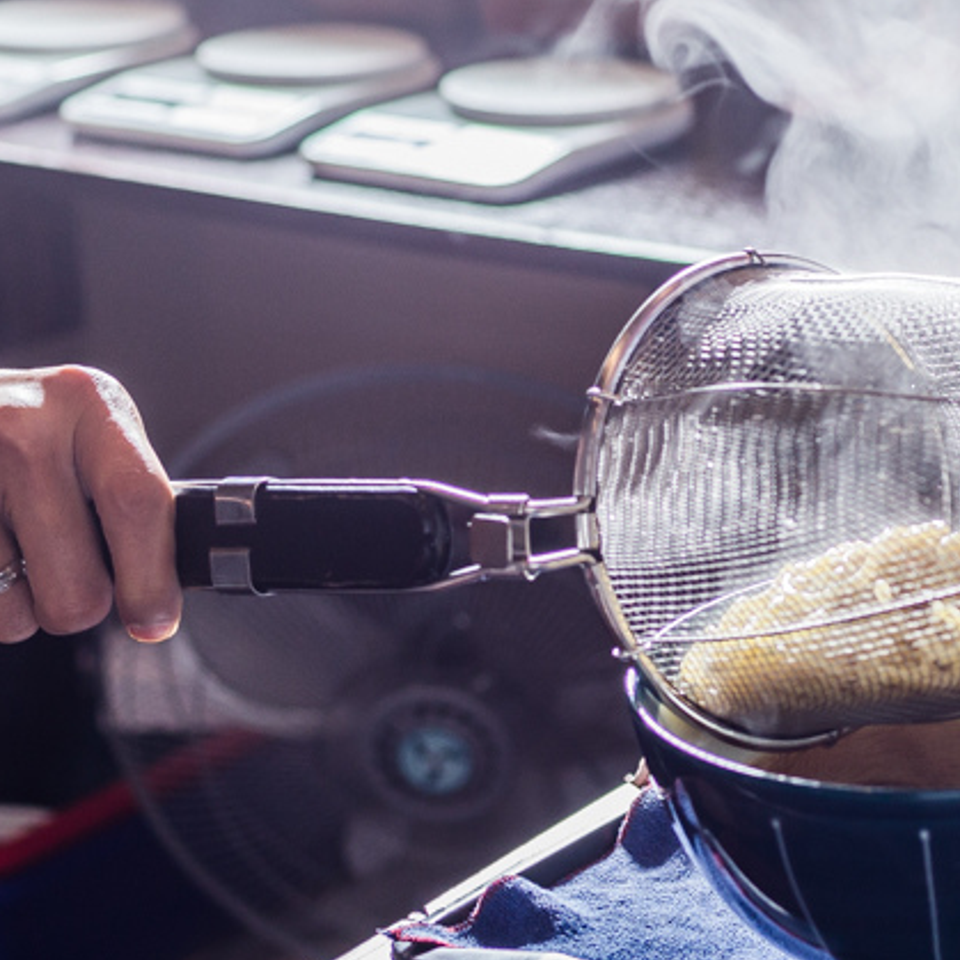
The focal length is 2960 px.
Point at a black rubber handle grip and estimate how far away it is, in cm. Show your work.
Pixel: (312, 534)
Opposite edges: (177, 532), (450, 537)
Size in the image = √((450 - 177)² + (537 - 532)²) = 273 px
Real size ≈ 7.7 cm
Distance = focal length · real size / size in the image = 2960 · 7.7 / 273 = 83.5 cm
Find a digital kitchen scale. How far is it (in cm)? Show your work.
Pixel: (505, 127)
Opposite edges: (308, 159), (688, 104)
Size in the image = √((688 - 308)² + (159 - 104)²) = 384 px
Real size ≈ 18.7 cm
Distance = focal length · real size / size in the image = 2960 · 18.7 / 384 = 144.1 cm
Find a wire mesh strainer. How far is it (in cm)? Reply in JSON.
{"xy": [821, 500], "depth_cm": 91.8}
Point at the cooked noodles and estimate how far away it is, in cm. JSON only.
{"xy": [910, 640], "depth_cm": 83.6}
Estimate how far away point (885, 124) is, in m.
1.306
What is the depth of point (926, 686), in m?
0.833
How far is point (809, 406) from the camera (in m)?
0.927
